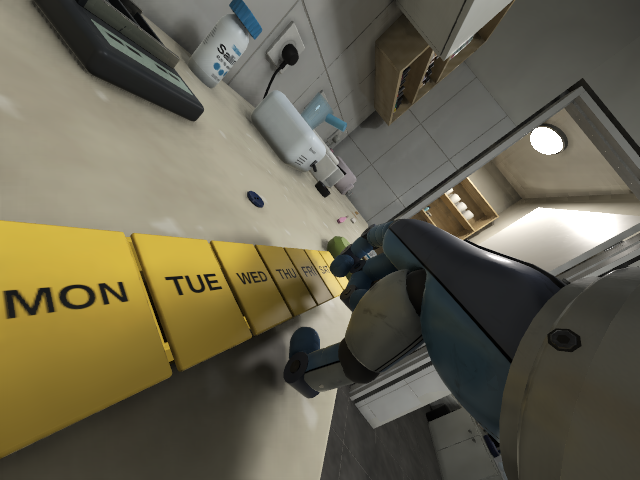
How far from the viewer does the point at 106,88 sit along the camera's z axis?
148 mm

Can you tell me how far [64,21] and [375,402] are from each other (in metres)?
1.967

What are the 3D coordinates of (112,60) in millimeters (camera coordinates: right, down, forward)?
(-130, -113, 142)

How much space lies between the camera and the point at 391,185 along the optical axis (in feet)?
4.364

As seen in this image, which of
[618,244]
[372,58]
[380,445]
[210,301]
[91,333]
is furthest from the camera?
[380,445]

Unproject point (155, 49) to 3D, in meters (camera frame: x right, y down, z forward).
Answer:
(-0.139, -0.160, 0.191)

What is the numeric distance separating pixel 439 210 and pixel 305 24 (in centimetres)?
313.3

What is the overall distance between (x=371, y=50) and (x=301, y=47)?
35.7cm

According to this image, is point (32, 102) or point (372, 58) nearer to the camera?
point (32, 102)

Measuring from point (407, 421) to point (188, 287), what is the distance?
271.6 centimetres

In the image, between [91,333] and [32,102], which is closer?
[91,333]

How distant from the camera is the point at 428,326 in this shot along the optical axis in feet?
0.217

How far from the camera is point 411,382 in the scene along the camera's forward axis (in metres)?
1.480

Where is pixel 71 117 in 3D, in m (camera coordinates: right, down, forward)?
(-0.122, -0.060, 0.111)

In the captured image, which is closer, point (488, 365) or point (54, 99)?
point (488, 365)

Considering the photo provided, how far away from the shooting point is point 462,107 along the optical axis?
3.923 feet

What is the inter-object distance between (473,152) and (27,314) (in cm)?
154.2

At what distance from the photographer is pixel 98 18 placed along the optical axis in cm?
15.5

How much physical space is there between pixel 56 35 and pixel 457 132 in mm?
1476

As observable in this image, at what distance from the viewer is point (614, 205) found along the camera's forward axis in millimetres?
1699

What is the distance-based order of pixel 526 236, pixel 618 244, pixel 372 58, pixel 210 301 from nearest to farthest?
1. pixel 210 301
2. pixel 372 58
3. pixel 618 244
4. pixel 526 236

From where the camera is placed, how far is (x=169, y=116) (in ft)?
0.634

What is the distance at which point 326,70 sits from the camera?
0.705m
